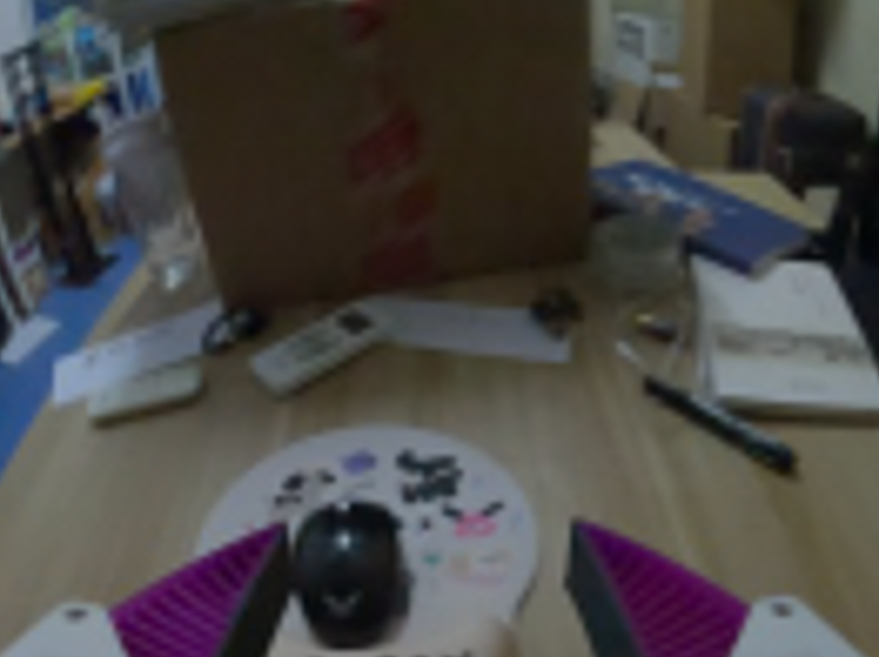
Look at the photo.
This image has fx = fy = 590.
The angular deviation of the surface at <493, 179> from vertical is 0 degrees.
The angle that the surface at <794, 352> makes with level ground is 1 degree.
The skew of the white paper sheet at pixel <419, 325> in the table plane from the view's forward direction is 67 degrees.
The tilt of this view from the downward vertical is 55 degrees.
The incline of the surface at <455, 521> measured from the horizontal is 1 degree.
